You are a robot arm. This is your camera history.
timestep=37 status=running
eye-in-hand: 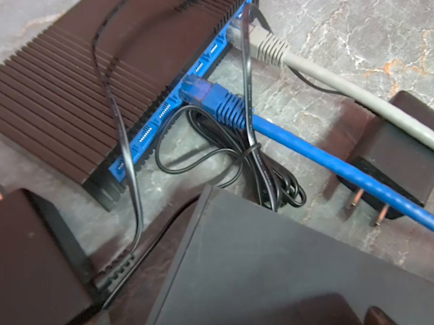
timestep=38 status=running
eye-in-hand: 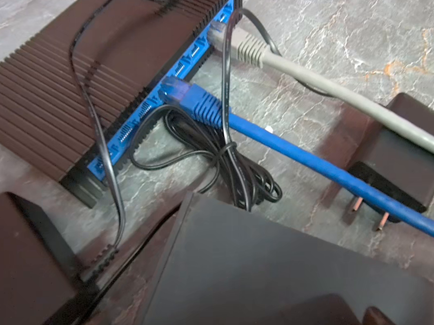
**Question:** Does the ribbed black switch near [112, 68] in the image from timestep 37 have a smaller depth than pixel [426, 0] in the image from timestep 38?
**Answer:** yes

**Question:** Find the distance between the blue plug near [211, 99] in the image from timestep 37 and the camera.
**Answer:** about 0.128 m

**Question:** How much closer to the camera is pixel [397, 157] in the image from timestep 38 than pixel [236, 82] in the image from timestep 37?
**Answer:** 0.042 m

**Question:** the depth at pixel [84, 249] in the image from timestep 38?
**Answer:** about 0.128 m

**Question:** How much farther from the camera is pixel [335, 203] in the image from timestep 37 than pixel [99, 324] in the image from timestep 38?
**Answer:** 0.047 m

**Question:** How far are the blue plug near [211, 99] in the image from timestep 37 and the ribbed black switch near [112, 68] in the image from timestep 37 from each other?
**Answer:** about 0.045 m

